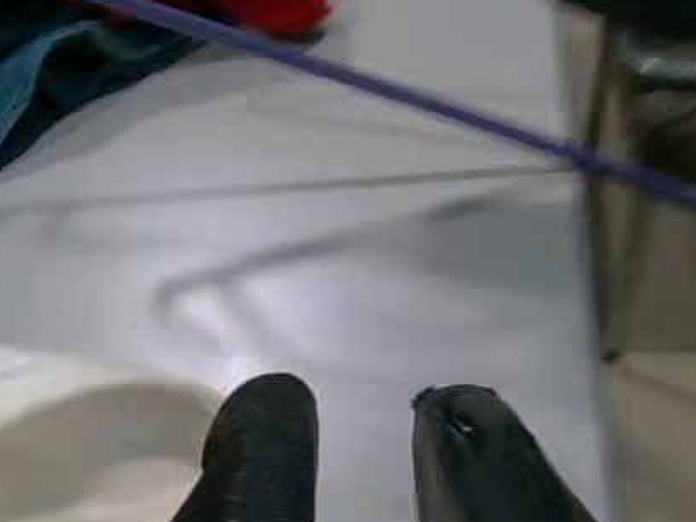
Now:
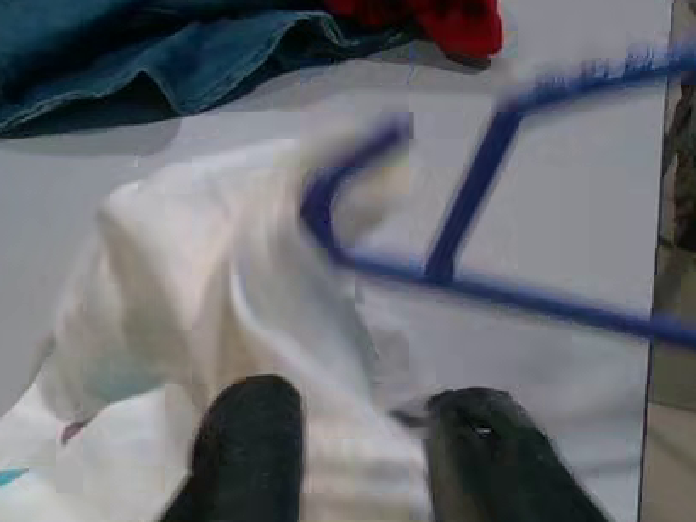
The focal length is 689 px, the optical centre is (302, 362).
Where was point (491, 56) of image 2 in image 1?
[320, 25]
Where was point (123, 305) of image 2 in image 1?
out of view
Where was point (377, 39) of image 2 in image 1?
[181, 40]
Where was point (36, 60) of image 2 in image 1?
out of view
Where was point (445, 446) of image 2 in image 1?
on the gripper
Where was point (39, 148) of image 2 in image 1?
out of view
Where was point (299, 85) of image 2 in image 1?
[89, 124]
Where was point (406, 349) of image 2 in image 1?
hidden
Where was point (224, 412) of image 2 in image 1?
on the gripper
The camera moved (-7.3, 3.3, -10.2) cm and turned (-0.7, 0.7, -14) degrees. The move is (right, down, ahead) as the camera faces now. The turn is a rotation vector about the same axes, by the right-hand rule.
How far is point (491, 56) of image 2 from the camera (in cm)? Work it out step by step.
In image 1: (320, 25)
Lens distortion: small
With the camera's turn undone = (320, 25) rotated by (0.7, -0.7, 14) degrees = (394, 28)
Parallax in x = 394 - 491 = -97 px
Pixels from centre = 394 - 302 = 92 px
Depth = (focal length · move right - pixels from centre · move ahead) / parallax = (689 · (-7.3) - 92 · (-10.2)) / (-97) = (-5029.7 - (-938.4)) / (-97) = -4091.3 / (-97) = 42.2 cm
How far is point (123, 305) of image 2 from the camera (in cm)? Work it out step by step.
In image 1: out of view, so can't triangulate
Depth ≈ 20.0 cm
